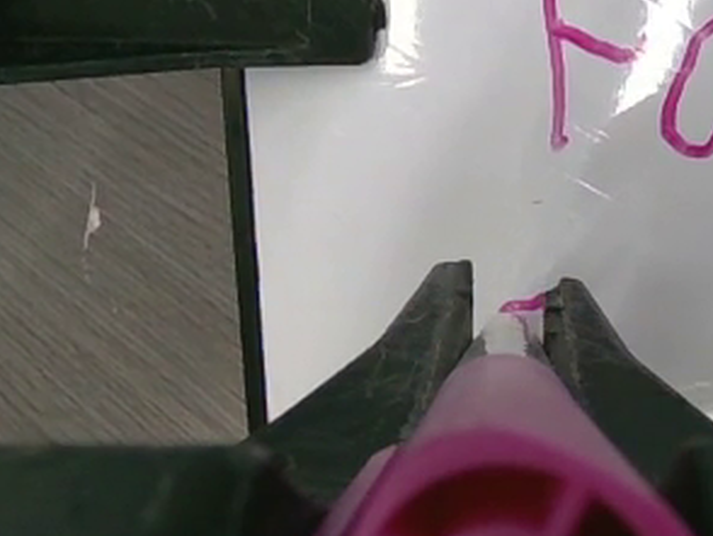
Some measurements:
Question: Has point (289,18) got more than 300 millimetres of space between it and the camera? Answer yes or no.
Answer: No.

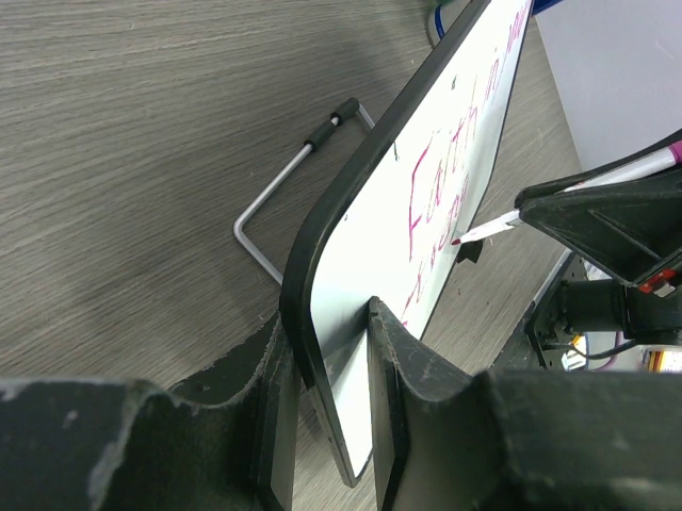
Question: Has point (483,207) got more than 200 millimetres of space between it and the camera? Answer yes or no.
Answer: Yes.

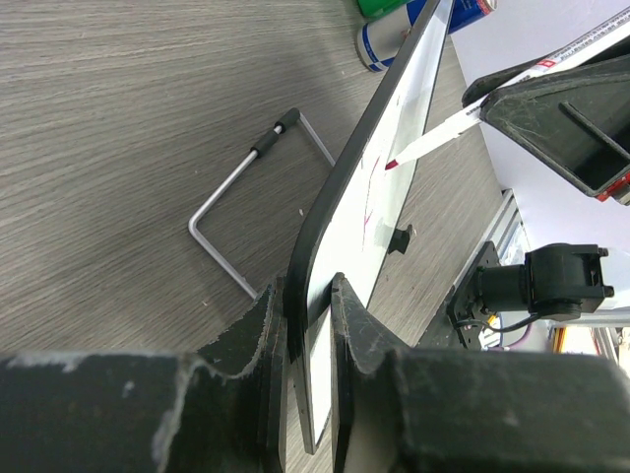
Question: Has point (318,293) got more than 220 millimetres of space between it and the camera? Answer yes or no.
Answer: No.

